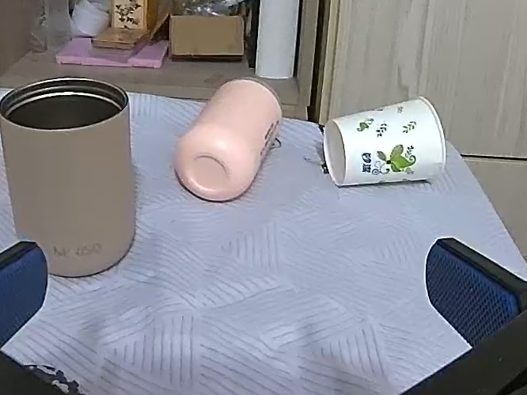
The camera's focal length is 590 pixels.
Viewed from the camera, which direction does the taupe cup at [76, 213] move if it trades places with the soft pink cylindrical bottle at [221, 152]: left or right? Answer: Right
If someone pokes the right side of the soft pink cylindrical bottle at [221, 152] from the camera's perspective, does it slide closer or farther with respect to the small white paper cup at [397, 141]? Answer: Farther
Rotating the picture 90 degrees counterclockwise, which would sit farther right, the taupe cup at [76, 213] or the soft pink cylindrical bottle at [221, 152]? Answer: The taupe cup
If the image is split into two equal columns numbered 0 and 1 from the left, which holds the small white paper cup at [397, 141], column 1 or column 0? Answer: Column 1
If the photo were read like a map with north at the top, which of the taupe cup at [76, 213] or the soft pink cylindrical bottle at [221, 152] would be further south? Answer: The taupe cup
